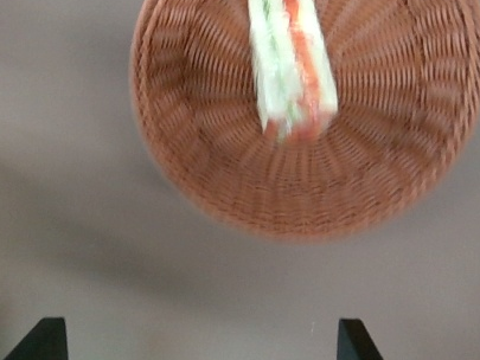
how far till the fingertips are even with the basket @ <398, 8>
10.1 inches

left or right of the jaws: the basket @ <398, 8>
right

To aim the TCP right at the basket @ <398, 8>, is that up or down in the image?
up

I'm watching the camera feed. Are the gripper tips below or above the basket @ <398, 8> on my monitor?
below

